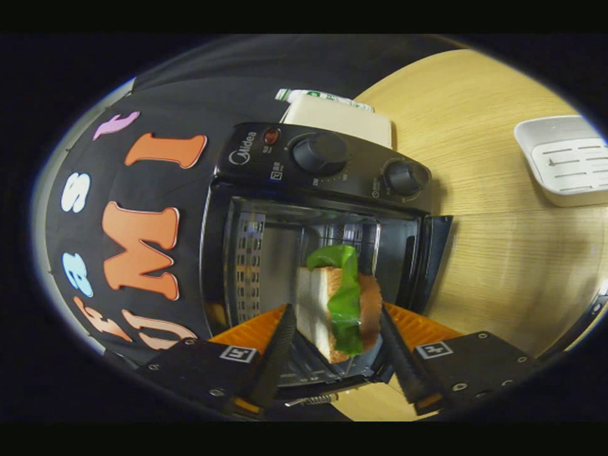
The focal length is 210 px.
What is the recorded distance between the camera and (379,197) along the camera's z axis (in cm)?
15.8

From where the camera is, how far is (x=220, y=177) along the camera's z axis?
0.416 feet

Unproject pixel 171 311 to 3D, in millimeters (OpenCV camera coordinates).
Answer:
(-508, 342, 594)

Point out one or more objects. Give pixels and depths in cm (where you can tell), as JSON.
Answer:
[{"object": "white slotted tray", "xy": [574, 161]}, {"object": "wooden counter", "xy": [492, 254], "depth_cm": 11.0}, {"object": "pale box", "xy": [340, 117], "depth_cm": 24.0}, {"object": "sandwich", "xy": [336, 304]}, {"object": "toaster oven", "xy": [321, 208], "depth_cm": 16.0}]

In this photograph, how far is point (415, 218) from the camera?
0.18 metres

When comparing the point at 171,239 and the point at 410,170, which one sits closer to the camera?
the point at 410,170

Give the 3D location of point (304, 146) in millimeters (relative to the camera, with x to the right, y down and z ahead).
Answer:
(-1, -64, 133)

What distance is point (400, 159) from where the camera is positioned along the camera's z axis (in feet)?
0.55

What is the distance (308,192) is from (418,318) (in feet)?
0.40

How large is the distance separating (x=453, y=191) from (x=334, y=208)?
118 mm

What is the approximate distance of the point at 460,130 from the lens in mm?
141

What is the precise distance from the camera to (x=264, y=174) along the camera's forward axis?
0.13 meters

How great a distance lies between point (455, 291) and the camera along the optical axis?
13.9 cm

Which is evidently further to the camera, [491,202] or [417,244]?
[417,244]

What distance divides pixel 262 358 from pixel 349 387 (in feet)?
0.73

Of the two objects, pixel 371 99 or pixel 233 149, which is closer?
pixel 233 149

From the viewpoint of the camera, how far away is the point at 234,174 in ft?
0.42

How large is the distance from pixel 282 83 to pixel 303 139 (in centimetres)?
82.3
